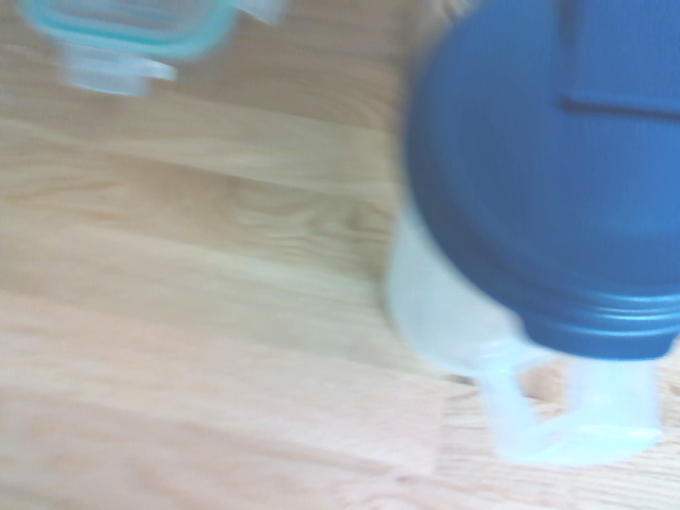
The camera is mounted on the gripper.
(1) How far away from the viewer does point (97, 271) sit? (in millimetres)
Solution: It's roughly 399 millimetres from the lens.
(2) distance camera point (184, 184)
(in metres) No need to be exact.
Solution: Around 0.41 metres.
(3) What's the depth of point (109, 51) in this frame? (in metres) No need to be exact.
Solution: That's 0.41 metres.
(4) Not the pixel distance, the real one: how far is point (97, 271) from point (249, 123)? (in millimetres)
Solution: Roughly 135 millimetres.
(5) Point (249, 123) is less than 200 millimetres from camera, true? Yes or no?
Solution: No.
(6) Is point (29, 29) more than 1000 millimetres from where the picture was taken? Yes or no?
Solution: No.
